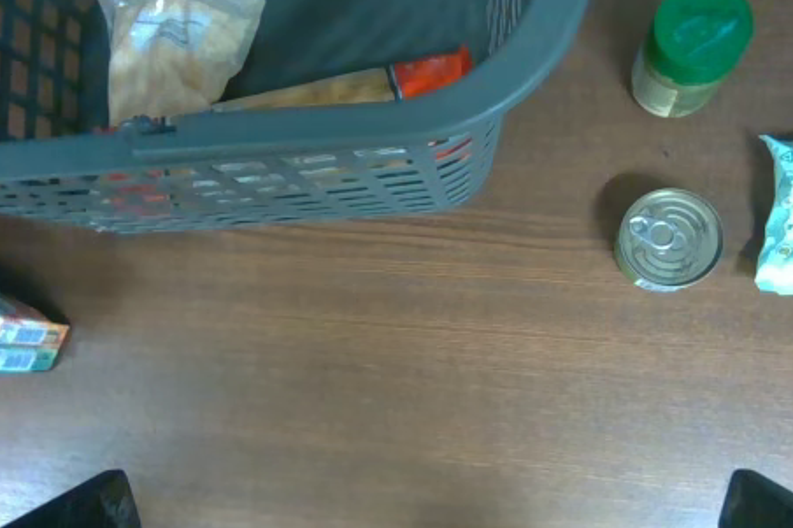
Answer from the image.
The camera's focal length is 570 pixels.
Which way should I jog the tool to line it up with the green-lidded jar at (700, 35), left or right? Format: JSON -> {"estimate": "right"}
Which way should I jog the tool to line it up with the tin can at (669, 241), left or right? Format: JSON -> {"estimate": "right"}
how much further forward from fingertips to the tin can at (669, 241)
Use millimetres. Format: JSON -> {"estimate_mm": 335}
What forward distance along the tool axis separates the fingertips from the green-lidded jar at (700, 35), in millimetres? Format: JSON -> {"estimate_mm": 357}
